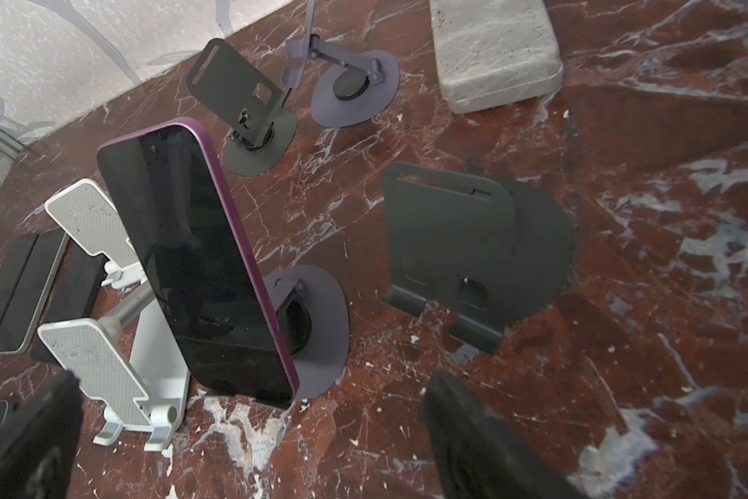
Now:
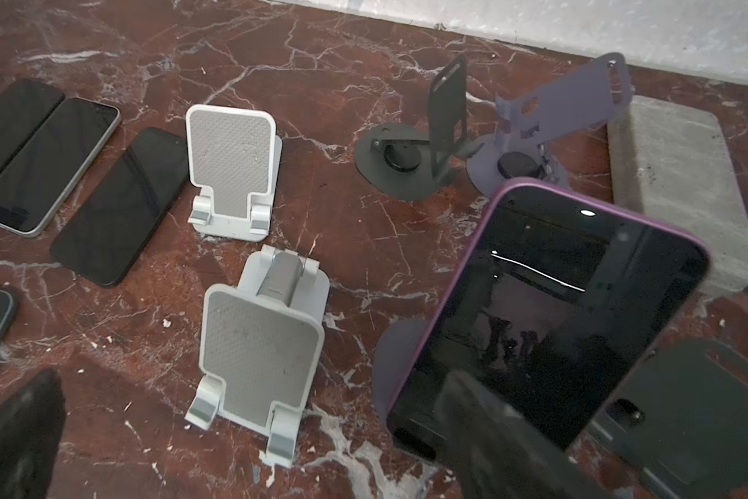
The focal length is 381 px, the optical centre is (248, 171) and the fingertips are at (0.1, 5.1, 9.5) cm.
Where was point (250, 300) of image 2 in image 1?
[55, 327]
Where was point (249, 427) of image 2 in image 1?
[143, 430]
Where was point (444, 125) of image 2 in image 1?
[240, 98]
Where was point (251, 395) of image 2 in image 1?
[121, 401]
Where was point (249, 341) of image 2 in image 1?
[82, 358]
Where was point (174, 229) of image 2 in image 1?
[105, 295]
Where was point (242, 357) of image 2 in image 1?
[90, 373]
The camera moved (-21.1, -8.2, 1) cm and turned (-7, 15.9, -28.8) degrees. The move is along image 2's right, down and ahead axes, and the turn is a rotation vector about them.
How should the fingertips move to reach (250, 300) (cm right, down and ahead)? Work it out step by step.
In image 1: (55, 327)
Lens distortion: small
With the camera's turn undone = (55, 327) rotated by (7, -15.9, 28.8) degrees = (-147, 144)
Parallax in x = -147 − 250 = -397 px
Pixels from centre = -147 − 248 = -395 px
Depth = (focal length × move right − pixels from centre × move ahead) / parallax = (381 × (-21.1) − (-395) × 1) / (-397) = (-8039.1 − (-395)) / (-397) = -7644.1 / (-397) = 19.3 cm
Right of the camera ≈ 0.1 cm
Down from the camera ≈ 6.1 cm
From the fingertips = (right, down, depth) − fingertips = (0.1, 6.1, 19.3) − (0.1, 5.1, 9.5) = (0.0, 1.0, 9.8) cm
Would closing now pinch that exact spot? no
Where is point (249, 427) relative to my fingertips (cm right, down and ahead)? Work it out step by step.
In image 1: (143, 430)
Lens distortion: small
With the camera's turn undone = (143, 430) rotated by (7, -15.9, 28.8) degrees = (-87, 290)
Parallax in x = -87 − 249 = -336 px
Pixels from centre = -87 − 248 = -335 px
Depth = (focal length × move right − pixels from centre × move ahead) / parallax = (381 × (-21.1) − (-335) × 1) / (-336) = (-8039.1 − (-335)) / (-336) = -7704.1 / (-336) = 22.9 cm
Right of the camera ≈ 0.1 cm
Down from the camera ≈ 14.3 cm
From the fingertips = (right, down, depth) − fingertips = (0.1, 14.3, 22.9) − (0.1, 5.1, 9.5) = (0.0, 9.2, 13.4) cm
Would closing now pinch that exact spot? no
